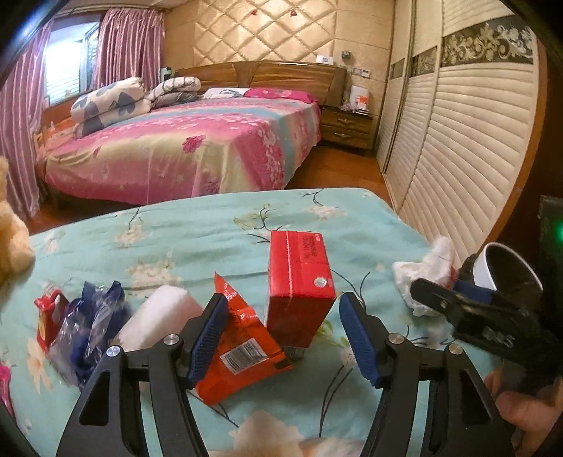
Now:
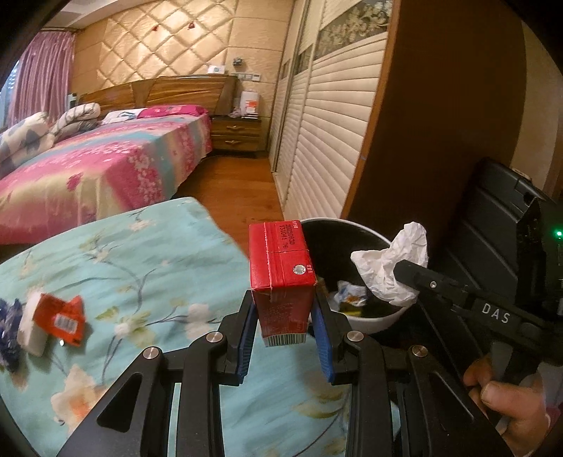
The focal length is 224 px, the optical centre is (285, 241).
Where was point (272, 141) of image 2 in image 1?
[382, 141]
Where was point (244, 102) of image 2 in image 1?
[354, 97]
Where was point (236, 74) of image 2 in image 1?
[345, 67]
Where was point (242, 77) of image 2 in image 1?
[351, 71]
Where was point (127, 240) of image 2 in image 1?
[314, 227]
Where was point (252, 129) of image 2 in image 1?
[362, 125]
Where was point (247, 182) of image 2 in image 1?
[358, 179]
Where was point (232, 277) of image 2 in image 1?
hidden
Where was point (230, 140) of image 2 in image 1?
[340, 133]
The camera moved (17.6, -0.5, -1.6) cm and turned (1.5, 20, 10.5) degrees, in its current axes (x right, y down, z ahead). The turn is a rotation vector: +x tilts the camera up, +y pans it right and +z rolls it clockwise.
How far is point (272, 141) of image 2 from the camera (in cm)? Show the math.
In image 1: (382, 141)
Lens distortion: too large to triangulate
Depth by eye ≈ 187.2 cm
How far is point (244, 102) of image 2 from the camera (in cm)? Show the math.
In image 1: (354, 97)
Lens distortion: too large to triangulate
Depth by eye ≈ 182.3 cm
